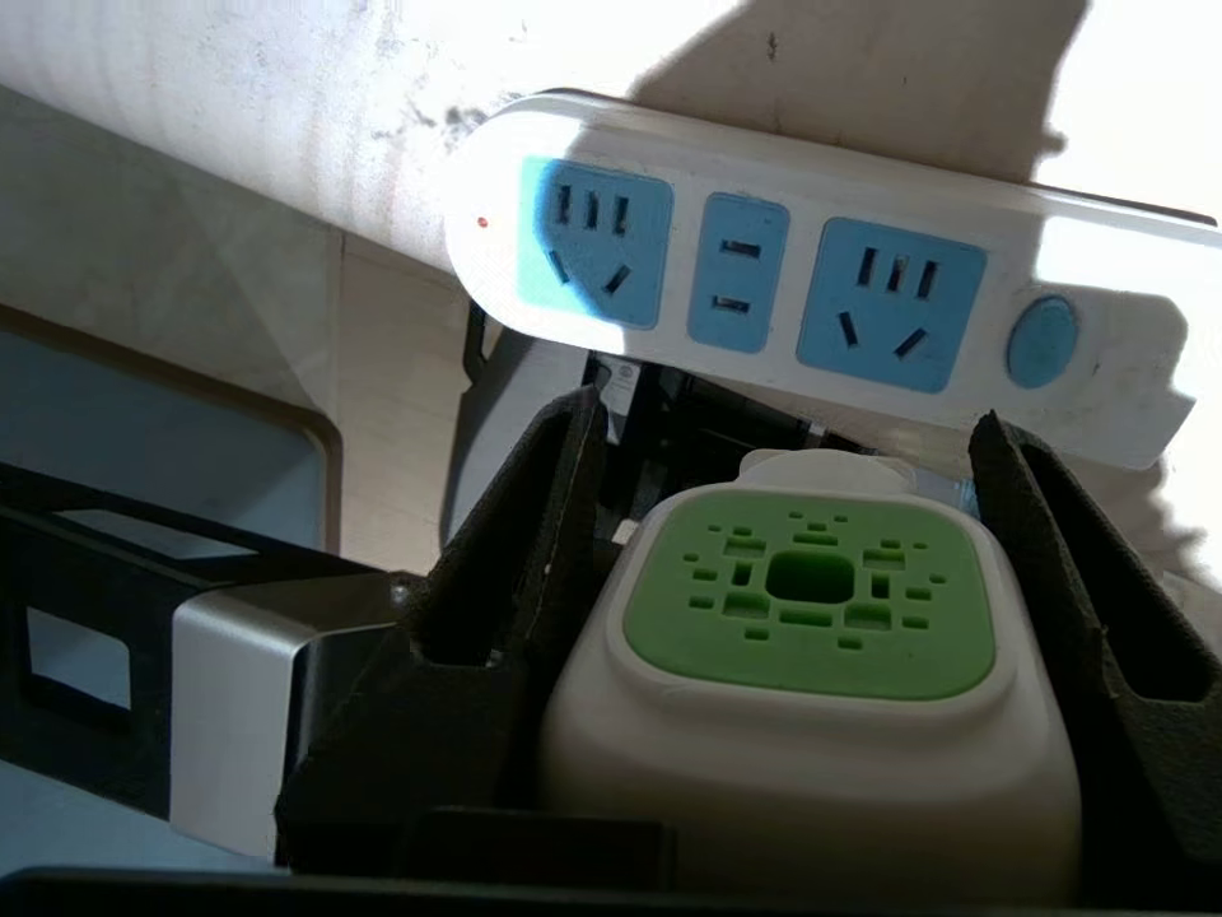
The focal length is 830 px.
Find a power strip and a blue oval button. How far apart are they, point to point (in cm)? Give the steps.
Power strip: at (894, 288), depth ≈ 19.2 cm
Blue oval button: at (1046, 326), depth ≈ 19.0 cm
Difference in the image plane ≈ 3.6 cm
Depth difference = 19.2 - 19.0 = 0.2 cm
Distance = sqrt(difference in the image plane^2 + depth difference^2) = sqrt(3.6^2 + 0.2^2) = 3.6 cm
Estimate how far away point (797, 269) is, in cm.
19.5
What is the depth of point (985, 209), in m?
0.183
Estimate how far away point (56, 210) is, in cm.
118.7
